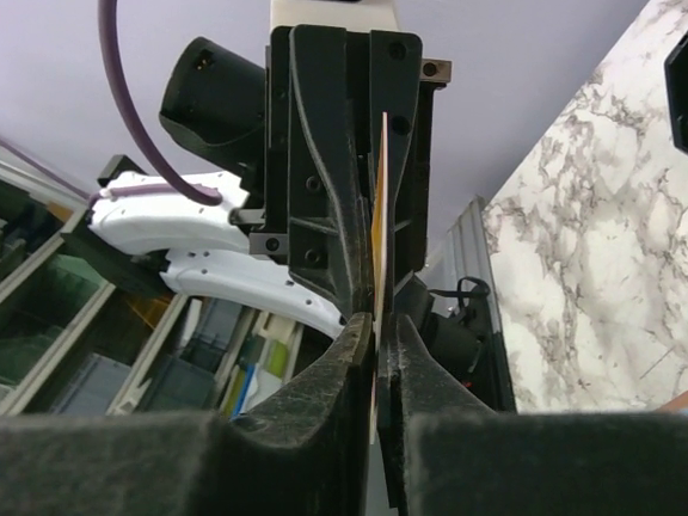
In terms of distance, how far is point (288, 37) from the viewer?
8.31 inches

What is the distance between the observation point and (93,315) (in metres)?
2.436

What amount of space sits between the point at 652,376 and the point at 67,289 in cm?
265.1

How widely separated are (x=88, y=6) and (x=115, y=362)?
1.950 meters

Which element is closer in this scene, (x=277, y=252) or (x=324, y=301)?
(x=277, y=252)

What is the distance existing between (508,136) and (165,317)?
2.222 m

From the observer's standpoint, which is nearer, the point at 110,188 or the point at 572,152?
the point at 110,188

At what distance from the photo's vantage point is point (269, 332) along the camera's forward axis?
2734 millimetres

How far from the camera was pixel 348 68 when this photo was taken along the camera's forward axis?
0.203 metres

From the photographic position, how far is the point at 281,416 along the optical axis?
76mm

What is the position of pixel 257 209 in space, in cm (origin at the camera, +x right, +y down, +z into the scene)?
(-5.7, -3.2, 35.6)

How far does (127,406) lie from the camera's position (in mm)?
2112

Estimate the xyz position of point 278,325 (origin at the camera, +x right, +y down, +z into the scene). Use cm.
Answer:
(-33.7, 35.9, 281.4)

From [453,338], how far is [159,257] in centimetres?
29.8

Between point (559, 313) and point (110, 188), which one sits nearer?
point (559, 313)

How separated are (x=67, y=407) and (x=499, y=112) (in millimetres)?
2068

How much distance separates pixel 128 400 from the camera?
7.017 ft

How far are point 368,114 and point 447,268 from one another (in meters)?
0.564

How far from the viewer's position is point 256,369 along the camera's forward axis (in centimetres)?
249.9

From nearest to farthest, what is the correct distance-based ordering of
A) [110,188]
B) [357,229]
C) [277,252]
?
[357,229] < [277,252] < [110,188]

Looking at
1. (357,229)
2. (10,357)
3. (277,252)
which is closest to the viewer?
(357,229)

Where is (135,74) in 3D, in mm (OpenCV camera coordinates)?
(-274, -243, 718)

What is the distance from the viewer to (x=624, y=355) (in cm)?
35.0
